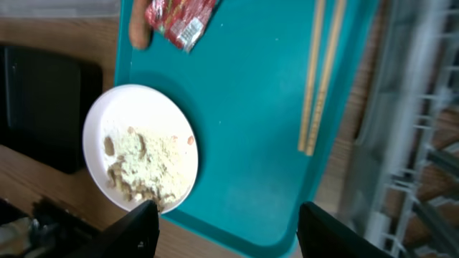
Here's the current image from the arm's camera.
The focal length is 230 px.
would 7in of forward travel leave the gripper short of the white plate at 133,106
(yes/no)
yes

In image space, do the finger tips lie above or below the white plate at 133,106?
The finger tips appear below the white plate at 133,106 in the picture.

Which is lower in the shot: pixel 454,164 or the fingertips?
The fingertips are lower in the shot.

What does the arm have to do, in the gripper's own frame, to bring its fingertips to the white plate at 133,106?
It's 13.8cm left, 3.9cm down and 24.4cm forward in the gripper's frame.

